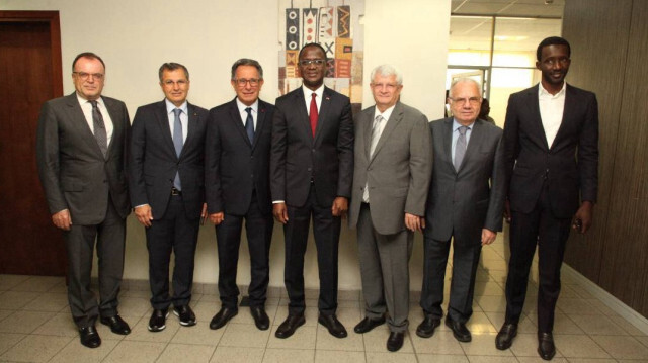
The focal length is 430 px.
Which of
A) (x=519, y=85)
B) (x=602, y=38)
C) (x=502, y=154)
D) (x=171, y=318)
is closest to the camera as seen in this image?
(x=502, y=154)

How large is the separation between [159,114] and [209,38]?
834 millimetres

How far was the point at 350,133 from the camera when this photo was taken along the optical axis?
2840 millimetres

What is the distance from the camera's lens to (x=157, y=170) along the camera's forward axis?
9.41 ft

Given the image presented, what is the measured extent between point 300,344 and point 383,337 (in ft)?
1.87

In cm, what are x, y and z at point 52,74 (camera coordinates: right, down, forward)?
(-231, -91, 368)

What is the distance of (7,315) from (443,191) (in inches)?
128

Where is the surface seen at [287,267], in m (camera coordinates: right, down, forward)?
(-0.26, 0.60, 3.00)

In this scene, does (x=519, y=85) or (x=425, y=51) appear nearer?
(x=425, y=51)

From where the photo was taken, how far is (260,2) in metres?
3.30

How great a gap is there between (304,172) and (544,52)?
164 cm

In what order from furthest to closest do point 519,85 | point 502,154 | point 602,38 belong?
point 519,85 → point 602,38 → point 502,154

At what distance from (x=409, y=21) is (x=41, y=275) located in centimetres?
391

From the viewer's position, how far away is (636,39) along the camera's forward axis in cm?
331

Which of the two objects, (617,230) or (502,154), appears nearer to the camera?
(502,154)

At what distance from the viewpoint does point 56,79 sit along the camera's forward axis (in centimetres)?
348

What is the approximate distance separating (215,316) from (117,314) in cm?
67

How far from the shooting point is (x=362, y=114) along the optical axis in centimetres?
285

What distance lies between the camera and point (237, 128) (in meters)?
2.86

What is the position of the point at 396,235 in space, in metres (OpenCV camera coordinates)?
(0.47, 0.35, 2.81)

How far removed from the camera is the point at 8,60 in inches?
147

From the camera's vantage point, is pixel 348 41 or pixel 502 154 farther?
pixel 348 41

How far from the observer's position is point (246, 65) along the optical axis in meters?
2.84
